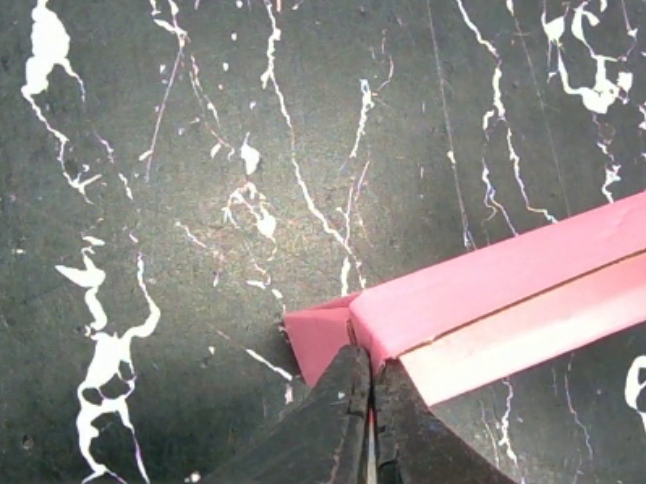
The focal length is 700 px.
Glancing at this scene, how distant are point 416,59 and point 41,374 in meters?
0.158

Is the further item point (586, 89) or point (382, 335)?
point (586, 89)

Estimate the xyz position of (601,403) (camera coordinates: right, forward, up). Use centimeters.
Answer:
(10.1, 24.4, -5.9)

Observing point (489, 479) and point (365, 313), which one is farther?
point (365, 313)

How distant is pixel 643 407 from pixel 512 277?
0.133 meters

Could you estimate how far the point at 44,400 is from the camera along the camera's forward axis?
20.9 centimetres

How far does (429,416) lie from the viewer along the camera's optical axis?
103 millimetres

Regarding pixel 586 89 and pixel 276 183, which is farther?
pixel 586 89

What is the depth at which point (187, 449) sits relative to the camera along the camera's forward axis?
0.706 ft

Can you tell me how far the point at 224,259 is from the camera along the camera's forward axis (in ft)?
0.737

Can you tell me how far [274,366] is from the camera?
0.223 meters

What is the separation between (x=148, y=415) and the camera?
21.4 centimetres

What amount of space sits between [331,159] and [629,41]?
0.128 meters

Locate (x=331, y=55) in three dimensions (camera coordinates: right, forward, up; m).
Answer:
(0.003, 0.240, 0.062)

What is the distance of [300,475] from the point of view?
8.1cm

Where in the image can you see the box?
(582, 279)

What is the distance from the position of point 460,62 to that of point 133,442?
167 mm

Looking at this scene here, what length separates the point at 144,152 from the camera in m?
0.224
